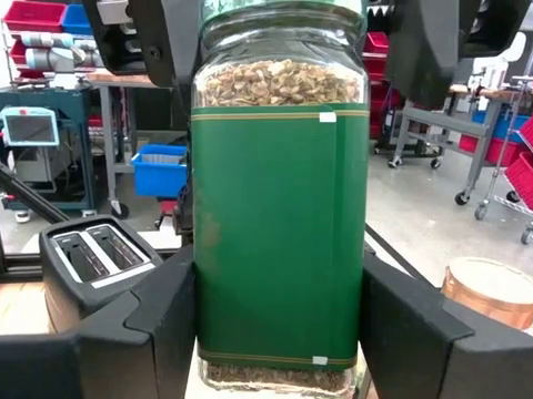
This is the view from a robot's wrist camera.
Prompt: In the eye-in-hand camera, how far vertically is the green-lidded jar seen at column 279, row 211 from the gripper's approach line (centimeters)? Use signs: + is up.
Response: 2.4

